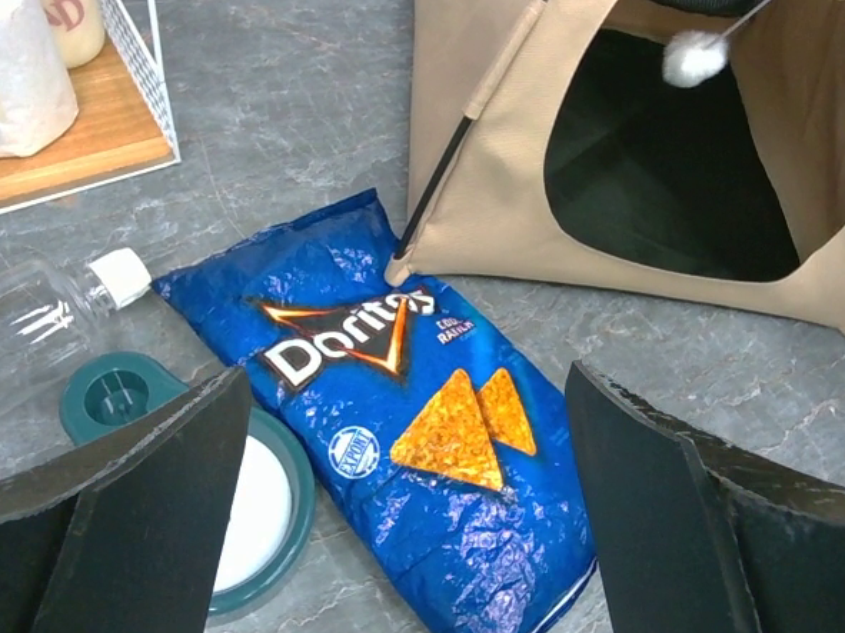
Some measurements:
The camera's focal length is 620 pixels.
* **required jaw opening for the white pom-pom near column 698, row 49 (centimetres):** 7
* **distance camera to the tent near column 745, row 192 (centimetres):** 59
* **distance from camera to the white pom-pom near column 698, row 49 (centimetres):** 68
